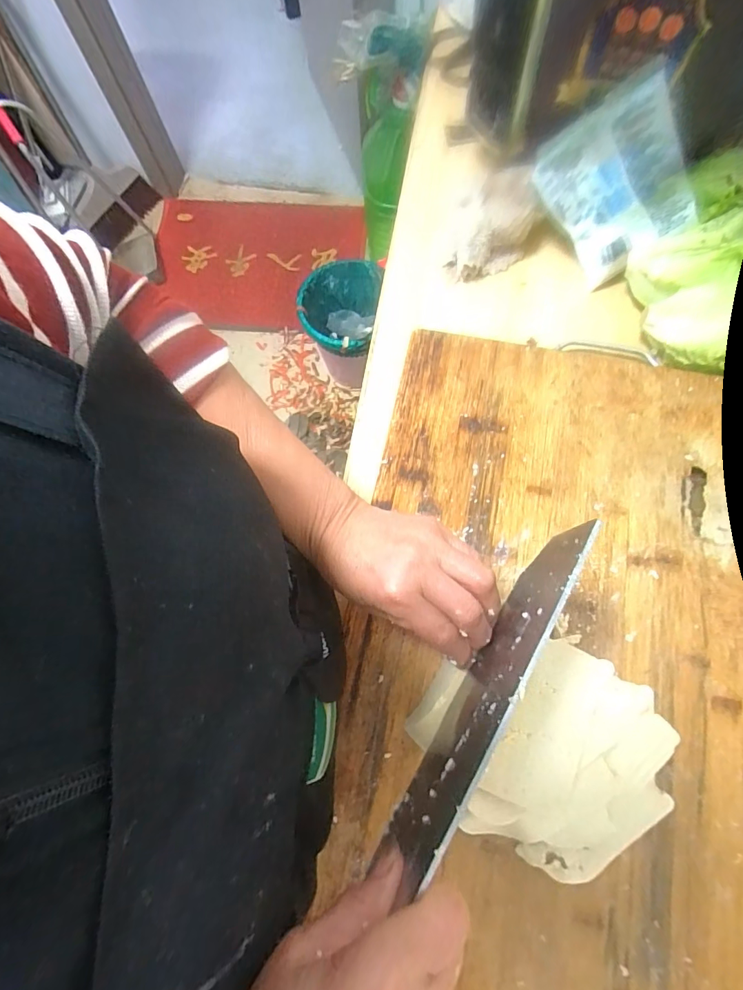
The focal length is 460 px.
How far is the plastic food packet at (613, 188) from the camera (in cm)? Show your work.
Opposite edges: (537, 197), (673, 102)
True size ≈ 15.9 cm
Apparent size = √((673 − 537)² + (197 − 102)²) = 166 px
Distance from the camera = focal length × true size ÷ apparent size = 460 × 15.9 ÷ 166 = 44.1 cm
